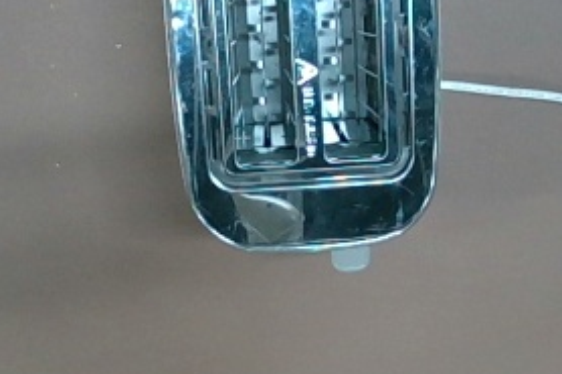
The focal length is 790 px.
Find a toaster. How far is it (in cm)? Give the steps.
Position in the image: (302, 31)
Edges: (167, 37), (438, 26)
Span in the image = √((438 − 167)² + (37 − 26)²) = 271 px
Real span ≈ 15.5 cm
Depth = focal length × real span ÷ span in the image = 790 × 15.5 ÷ 271 = 45.2 cm
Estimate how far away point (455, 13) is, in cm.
62.5
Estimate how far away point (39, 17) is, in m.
0.617
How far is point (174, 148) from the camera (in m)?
0.639
